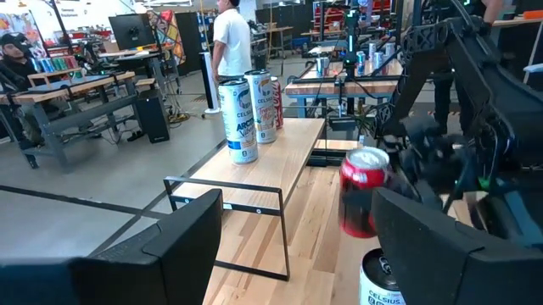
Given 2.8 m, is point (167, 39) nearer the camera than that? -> No
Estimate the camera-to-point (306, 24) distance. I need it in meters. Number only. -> 4.46
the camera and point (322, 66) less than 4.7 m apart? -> Yes
